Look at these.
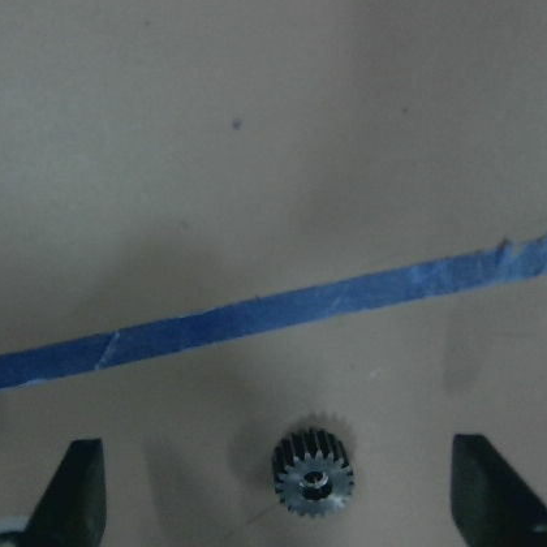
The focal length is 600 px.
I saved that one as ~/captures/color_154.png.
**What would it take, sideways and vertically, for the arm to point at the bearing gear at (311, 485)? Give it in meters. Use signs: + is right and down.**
+0.011, +0.012

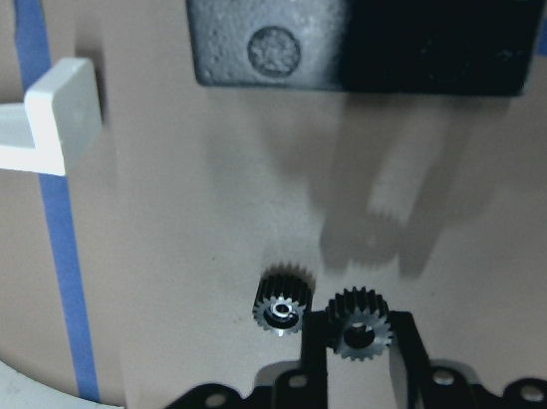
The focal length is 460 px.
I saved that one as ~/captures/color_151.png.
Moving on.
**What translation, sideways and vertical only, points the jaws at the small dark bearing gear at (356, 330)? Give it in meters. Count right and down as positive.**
-0.001, -0.007

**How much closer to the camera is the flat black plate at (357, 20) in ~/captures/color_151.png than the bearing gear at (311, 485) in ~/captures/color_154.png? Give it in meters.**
0.052

